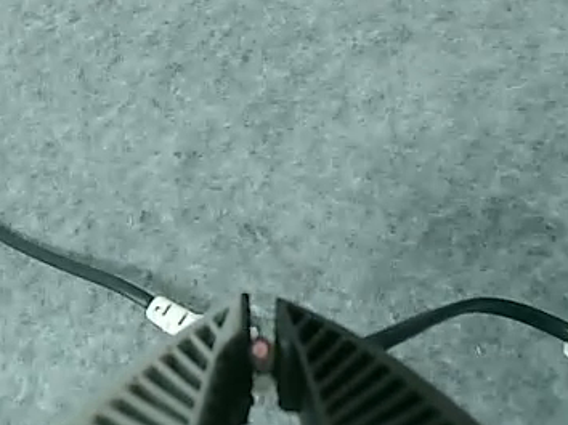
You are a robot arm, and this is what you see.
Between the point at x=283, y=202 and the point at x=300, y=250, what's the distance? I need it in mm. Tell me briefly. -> 17 millimeters or so.
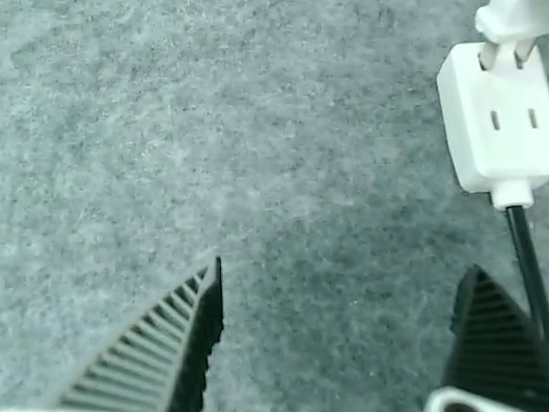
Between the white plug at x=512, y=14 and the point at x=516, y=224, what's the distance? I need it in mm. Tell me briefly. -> 56 millimeters or so.
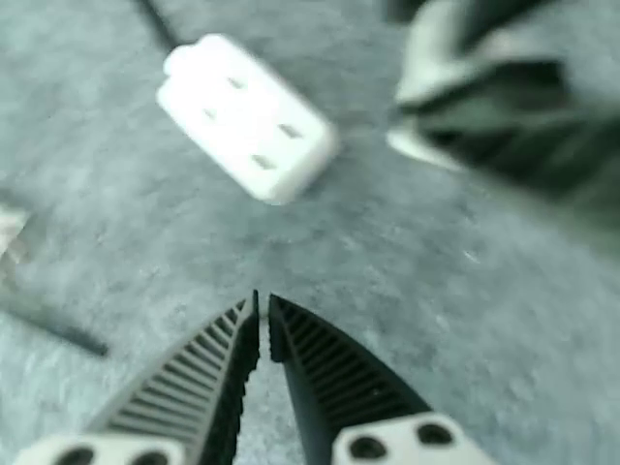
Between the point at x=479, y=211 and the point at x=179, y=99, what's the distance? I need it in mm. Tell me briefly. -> 87 millimeters or so.
